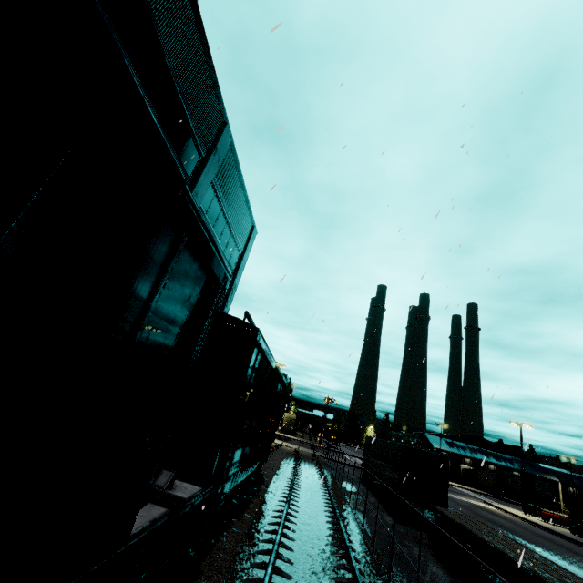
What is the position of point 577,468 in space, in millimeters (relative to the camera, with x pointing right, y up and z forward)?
(69780, -43155, 71000)

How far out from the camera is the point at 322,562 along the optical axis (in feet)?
25.5

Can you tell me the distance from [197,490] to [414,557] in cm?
1094

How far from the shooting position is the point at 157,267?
9.16 feet

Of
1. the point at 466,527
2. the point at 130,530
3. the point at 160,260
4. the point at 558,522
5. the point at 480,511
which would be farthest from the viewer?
the point at 558,522

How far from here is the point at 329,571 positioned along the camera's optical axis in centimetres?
736

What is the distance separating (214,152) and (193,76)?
114 inches

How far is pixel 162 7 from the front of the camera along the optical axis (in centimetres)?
884

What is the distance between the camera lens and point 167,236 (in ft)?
9.34

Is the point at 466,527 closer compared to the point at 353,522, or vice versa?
the point at 466,527

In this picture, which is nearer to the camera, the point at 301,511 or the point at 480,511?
the point at 301,511

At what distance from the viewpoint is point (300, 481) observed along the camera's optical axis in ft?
56.9

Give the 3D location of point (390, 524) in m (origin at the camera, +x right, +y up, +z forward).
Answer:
(5.20, -12.25, 15.34)

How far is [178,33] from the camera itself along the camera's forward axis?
9703 millimetres

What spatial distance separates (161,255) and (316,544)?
10.2 metres

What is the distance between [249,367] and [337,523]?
861 cm

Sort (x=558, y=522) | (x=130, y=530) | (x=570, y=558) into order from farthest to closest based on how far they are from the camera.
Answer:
(x=558, y=522), (x=570, y=558), (x=130, y=530)

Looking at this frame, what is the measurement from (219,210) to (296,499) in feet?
47.7

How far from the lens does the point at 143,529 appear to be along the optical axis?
3652mm

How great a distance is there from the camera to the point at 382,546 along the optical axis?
10.7 metres

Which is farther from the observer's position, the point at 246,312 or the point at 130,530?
the point at 246,312

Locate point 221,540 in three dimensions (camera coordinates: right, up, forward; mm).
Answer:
(-1790, -6400, 7488)

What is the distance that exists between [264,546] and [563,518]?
150 feet
